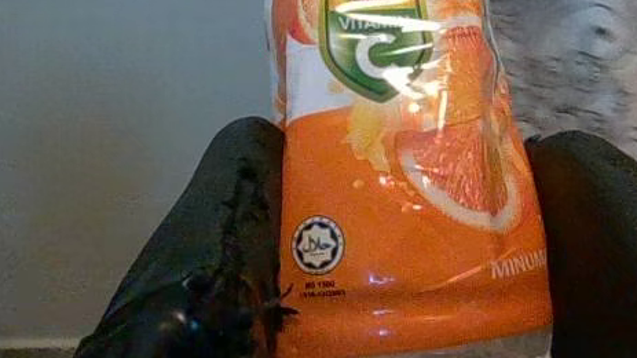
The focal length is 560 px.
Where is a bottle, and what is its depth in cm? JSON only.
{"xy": [396, 119], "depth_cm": 8.2}
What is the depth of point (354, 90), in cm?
8.4
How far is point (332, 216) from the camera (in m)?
0.08
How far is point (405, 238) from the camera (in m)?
0.07
